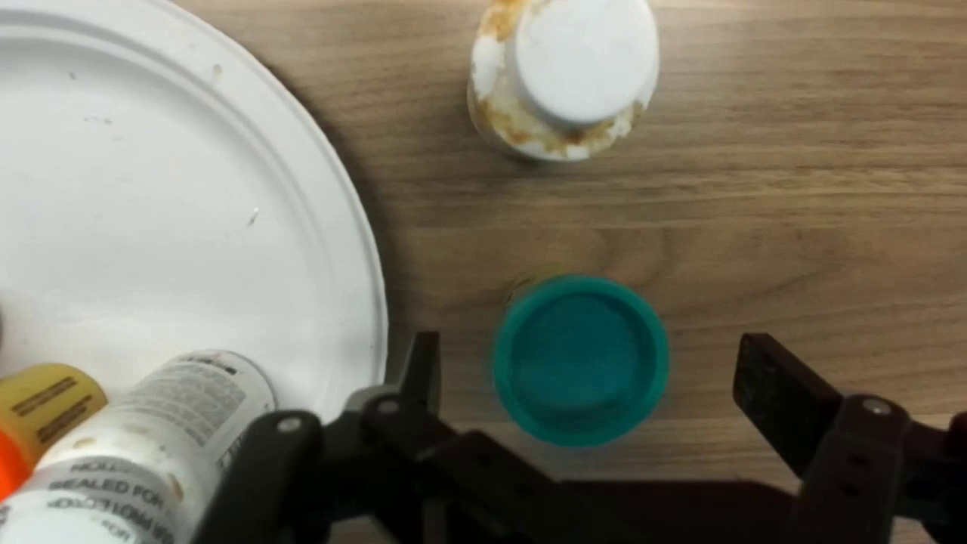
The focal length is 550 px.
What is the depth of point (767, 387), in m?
0.143
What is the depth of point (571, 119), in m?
0.104
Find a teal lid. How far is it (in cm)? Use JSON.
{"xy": [582, 341], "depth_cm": 16.2}
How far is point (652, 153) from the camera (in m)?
0.201
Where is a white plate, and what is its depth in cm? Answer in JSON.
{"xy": [186, 236], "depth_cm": 19.8}
